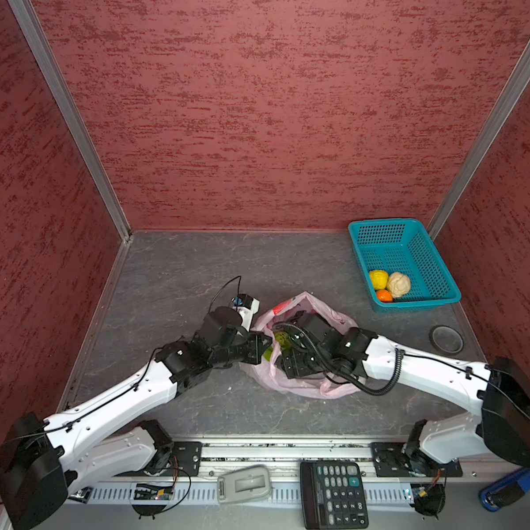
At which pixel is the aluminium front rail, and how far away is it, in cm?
(283, 458), 76.8 cm
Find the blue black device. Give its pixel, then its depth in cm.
(513, 485), 69.4 cm
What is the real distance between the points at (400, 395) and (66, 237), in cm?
102.5
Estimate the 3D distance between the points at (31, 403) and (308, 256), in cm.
90.2
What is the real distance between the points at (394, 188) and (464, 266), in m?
0.354
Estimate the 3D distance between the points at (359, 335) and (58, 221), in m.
0.829
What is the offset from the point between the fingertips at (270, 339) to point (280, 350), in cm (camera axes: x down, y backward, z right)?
1.5, 3.8, 2.3
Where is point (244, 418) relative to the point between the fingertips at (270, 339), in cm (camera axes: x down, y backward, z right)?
21.2, -4.1, -6.3
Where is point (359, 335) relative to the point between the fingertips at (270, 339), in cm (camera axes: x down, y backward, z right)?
-4.9, 17.7, 16.4
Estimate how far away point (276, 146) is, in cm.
98.6
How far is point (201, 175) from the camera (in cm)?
107.2
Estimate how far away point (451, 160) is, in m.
1.044
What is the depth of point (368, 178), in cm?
108.1
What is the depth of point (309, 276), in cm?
111.3
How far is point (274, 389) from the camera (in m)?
0.735
